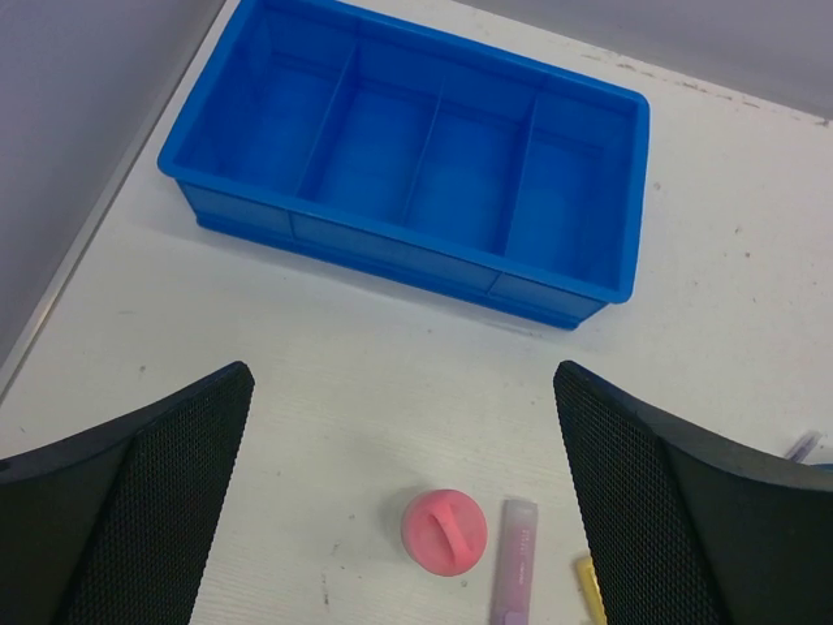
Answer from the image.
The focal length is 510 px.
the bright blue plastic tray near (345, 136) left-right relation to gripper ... left
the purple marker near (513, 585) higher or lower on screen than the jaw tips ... lower
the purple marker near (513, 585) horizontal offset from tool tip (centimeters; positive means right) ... 7.0
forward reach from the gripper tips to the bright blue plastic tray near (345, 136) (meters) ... 0.351
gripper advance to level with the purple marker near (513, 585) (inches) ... 0.5
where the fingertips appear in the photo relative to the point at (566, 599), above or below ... above
